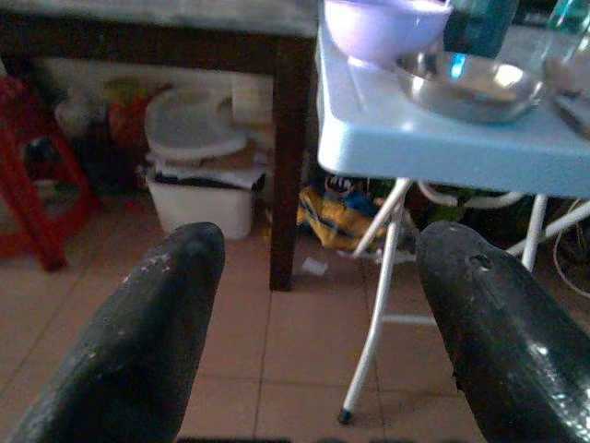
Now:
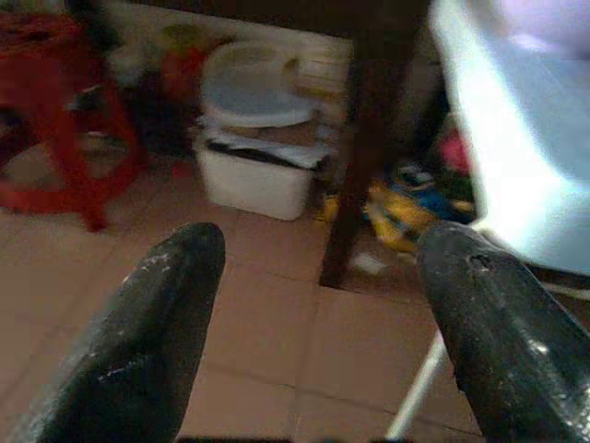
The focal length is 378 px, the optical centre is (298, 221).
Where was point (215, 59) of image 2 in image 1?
[155, 104]
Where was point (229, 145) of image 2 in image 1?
[176, 176]
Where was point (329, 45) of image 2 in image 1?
[255, 83]
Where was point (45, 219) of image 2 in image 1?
[2, 265]
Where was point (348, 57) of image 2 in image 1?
[271, 91]
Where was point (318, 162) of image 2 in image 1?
[256, 182]
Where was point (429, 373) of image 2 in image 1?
[368, 343]
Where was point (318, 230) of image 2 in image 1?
[266, 243]
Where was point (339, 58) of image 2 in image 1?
[264, 93]
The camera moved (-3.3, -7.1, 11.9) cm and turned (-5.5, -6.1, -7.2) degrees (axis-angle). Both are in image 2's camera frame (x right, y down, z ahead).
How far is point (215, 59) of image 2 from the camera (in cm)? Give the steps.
Same point in image 1: (155, 104)
Lens distortion: small
Without the rotation = (155, 104) rotated by (5.5, 6.1, 7.2) degrees = (213, 53)
Parallax in y = 53 - 59 = -6 px, too small to triangulate
Estimated depth ≈ 107.0 cm
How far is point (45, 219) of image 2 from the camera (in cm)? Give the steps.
Same point in image 1: (2, 265)
Lens distortion: small
Without the rotation = (2, 265) rotated by (5.5, 6.1, 7.2) degrees = (62, 195)
Parallax in y = 195 - 219 = -24 px
Pixels from centre = 195 - 221 = -26 px
Depth = (focal length · move down - pixels from centre · move ahead) / parallax = (378 · (-7.1) - (-26) · 11.9) / (-24) = (-2683.8 - (-309.4)) / (-24) = -2374.4 / (-24) = 98.9 cm
